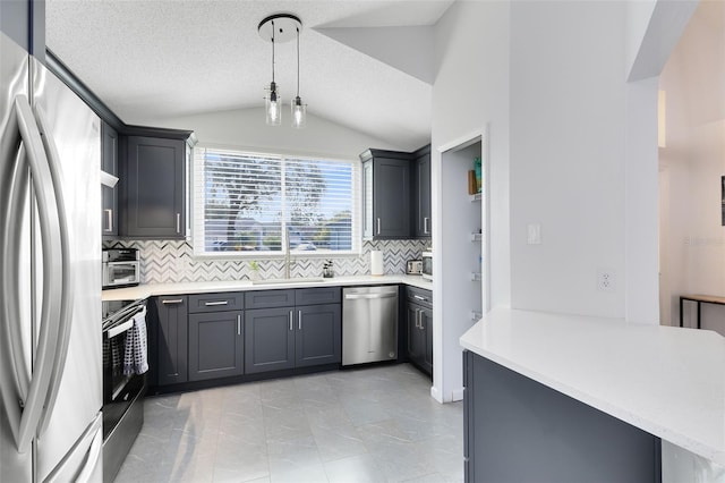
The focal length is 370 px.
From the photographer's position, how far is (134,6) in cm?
216

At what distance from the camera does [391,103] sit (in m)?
3.61

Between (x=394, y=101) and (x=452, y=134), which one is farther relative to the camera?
(x=394, y=101)

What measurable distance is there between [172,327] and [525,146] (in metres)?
3.12

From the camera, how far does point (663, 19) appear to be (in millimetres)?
1446

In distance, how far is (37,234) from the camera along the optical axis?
87cm

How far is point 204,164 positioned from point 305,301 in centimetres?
186

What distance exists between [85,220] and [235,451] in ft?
6.03

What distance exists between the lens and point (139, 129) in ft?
11.1

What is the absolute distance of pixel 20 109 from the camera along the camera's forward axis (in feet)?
2.60

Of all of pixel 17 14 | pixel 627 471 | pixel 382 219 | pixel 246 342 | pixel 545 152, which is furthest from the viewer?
pixel 382 219

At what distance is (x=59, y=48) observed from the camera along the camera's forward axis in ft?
7.68

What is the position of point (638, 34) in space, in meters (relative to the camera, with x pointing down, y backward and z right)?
(-0.91, -1.61, 1.21)

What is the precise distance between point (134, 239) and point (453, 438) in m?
3.28

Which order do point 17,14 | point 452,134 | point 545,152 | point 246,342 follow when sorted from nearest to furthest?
point 17,14 < point 545,152 < point 452,134 < point 246,342

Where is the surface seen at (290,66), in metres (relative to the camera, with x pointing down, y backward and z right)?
(-1.54, -3.23, -0.63)

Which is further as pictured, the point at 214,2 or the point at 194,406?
the point at 194,406

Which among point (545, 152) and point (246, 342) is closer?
point (545, 152)

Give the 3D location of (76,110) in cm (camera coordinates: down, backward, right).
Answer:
(-39, -109, -85)

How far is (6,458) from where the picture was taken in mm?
758

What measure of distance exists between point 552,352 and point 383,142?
3723mm

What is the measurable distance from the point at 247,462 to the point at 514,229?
2158mm

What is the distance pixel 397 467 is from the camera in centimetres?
217
